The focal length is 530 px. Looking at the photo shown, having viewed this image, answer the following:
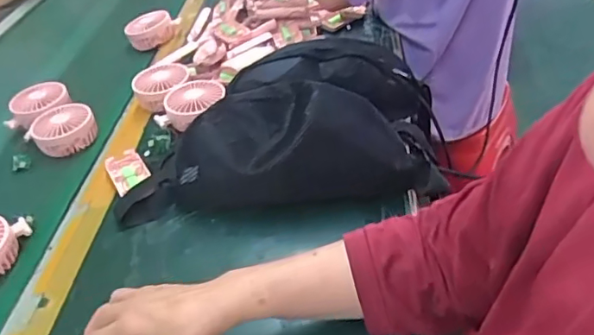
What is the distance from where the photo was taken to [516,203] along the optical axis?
1.015ft

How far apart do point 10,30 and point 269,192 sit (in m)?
0.834

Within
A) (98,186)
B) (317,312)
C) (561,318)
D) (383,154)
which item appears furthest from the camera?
(98,186)

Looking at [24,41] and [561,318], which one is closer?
[561,318]

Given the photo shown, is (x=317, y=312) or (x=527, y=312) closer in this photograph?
(x=527, y=312)

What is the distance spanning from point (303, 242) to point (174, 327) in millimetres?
210

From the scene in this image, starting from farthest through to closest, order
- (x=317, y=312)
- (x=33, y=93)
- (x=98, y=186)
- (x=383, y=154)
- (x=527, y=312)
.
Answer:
(x=33, y=93)
(x=98, y=186)
(x=383, y=154)
(x=317, y=312)
(x=527, y=312)

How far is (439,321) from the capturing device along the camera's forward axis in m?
0.457

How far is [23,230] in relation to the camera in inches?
24.53

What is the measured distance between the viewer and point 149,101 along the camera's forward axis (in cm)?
77.8

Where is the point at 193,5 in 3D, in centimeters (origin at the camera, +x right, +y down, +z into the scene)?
(-20.9, -32.7, 106.6)

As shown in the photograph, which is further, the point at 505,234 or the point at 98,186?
the point at 98,186

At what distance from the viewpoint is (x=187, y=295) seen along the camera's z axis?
0.446m

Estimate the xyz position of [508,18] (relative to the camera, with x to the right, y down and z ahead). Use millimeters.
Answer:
(362, -256, 904)

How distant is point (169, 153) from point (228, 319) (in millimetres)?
333

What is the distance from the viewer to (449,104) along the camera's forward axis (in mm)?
967

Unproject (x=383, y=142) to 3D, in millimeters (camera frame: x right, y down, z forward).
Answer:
(99, -29, 603)

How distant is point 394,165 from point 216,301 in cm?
26.9

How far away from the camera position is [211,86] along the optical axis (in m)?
0.750

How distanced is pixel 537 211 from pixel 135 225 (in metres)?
0.463

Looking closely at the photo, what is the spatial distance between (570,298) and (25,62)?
3.592 ft

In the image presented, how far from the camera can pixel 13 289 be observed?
58.5 centimetres

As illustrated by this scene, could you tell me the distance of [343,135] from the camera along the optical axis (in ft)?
1.937
